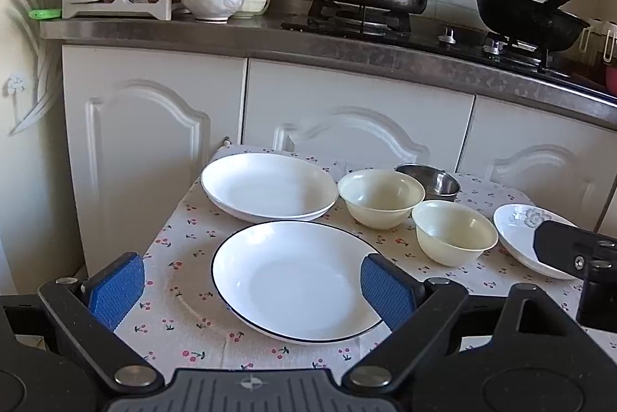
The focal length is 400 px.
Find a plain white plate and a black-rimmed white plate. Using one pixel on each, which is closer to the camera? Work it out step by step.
Plain white plate: pixel (268, 187), depth ≈ 51.8 cm
Black-rimmed white plate: pixel (297, 279), depth ≈ 36.9 cm
Comparison: 36.9 < 51.8
Closer to the camera: black-rimmed white plate
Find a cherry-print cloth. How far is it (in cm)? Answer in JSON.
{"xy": [192, 339], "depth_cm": 29.0}
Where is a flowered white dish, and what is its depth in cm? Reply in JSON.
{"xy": [521, 231], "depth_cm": 44.9}
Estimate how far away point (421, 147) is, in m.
0.66
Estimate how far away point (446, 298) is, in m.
0.08
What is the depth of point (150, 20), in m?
0.65
